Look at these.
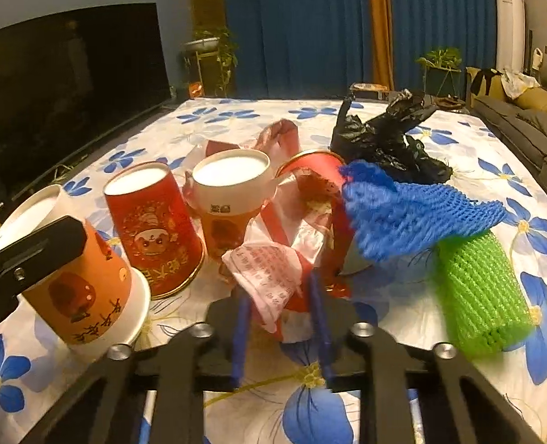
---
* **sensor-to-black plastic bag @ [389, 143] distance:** 266 millimeters
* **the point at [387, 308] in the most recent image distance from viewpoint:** 165 millimeters
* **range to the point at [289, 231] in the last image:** 124 millimeters
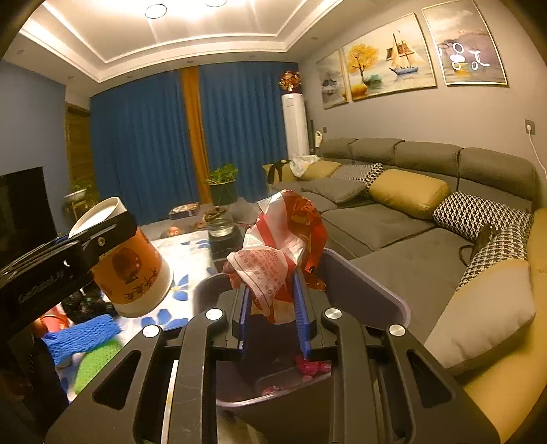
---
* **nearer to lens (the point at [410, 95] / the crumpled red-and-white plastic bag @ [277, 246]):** the crumpled red-and-white plastic bag @ [277, 246]
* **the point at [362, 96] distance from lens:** 1896 millimeters
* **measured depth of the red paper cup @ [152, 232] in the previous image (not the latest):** 169 millimeters
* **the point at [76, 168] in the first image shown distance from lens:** 1140 millimeters
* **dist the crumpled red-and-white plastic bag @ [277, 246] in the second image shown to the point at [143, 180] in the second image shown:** 3409 millimeters
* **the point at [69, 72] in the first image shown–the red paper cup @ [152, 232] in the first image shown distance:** 1531 millimeters
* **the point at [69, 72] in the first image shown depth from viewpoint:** 1003 millimeters
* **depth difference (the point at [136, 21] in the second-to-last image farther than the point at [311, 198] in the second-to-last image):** 1164 millimeters
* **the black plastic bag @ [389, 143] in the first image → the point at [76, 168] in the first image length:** 1448 millimeters
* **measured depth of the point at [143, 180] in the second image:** 2804 millimeters
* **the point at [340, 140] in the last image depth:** 2352 millimeters
